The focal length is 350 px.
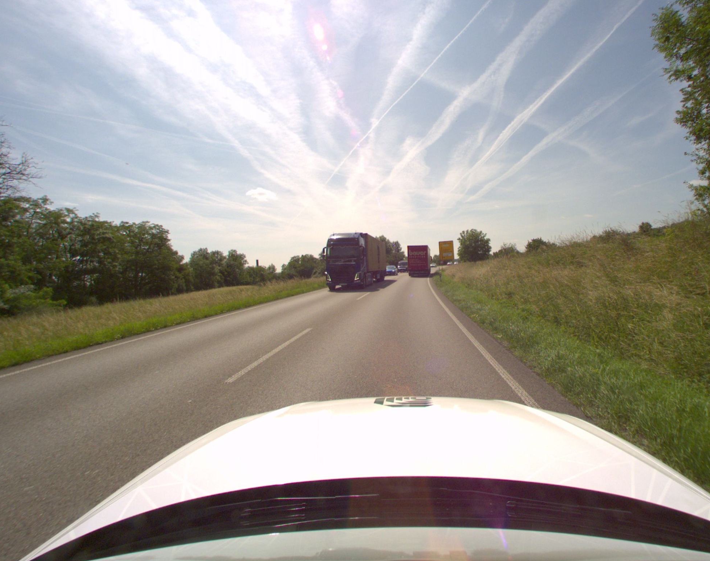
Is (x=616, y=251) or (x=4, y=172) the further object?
(x=4, y=172)

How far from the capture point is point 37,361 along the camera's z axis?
7.04m

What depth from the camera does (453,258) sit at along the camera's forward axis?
2341 inches

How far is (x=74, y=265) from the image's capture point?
168ft

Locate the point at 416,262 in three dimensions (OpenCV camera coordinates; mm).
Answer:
(7801, -2208, 42550)

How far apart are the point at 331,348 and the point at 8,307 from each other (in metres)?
40.0

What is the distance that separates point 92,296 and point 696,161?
236ft

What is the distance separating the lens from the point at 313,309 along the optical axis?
43.2 feet

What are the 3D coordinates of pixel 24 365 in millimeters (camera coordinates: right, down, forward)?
(-5535, 1395, 6831)

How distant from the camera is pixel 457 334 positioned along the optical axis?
7.52 m

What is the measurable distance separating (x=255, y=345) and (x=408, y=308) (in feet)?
21.1

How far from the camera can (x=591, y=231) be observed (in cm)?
1205

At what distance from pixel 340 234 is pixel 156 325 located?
53.4 ft

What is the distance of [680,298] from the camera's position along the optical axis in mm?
5226

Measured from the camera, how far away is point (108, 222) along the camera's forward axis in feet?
208

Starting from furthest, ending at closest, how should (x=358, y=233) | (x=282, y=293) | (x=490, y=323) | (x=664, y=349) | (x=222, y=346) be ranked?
(x=358, y=233) → (x=282, y=293) → (x=490, y=323) → (x=222, y=346) → (x=664, y=349)

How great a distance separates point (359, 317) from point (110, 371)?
238 inches

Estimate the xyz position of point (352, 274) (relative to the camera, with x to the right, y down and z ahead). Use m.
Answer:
(-0.01, -0.44, 24.28)

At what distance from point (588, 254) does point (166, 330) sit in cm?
1322

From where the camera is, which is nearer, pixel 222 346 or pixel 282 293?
pixel 222 346

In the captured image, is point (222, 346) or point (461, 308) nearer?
point (222, 346)

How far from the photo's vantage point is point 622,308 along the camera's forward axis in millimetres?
6506

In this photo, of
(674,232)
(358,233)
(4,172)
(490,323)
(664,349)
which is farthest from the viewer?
(4,172)
